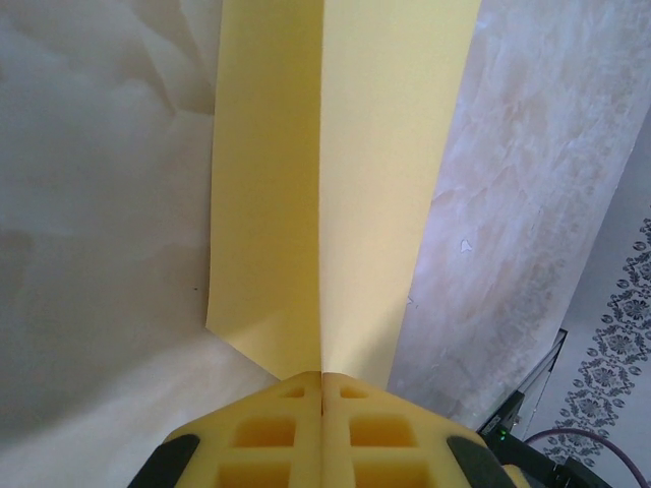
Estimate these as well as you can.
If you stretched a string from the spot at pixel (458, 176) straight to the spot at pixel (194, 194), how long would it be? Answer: 0.125 m
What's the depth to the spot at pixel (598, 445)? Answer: 0.625 m
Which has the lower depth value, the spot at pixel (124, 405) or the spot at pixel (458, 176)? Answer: the spot at pixel (124, 405)
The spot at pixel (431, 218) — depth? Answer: 0.170 m
